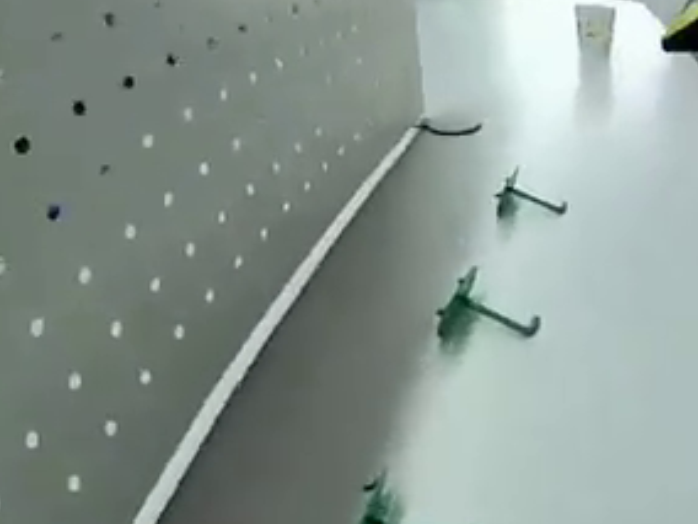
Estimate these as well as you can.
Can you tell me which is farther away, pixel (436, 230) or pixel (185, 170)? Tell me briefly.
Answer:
Pixel (436, 230) is farther.
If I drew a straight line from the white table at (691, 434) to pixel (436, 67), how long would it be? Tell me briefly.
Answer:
It's about 24.6 inches.
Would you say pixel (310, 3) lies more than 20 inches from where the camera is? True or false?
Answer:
false
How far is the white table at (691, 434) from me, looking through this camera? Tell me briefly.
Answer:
Approximately 7.0 inches.
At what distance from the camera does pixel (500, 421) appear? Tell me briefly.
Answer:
It's roughly 8.0 inches from the lens.
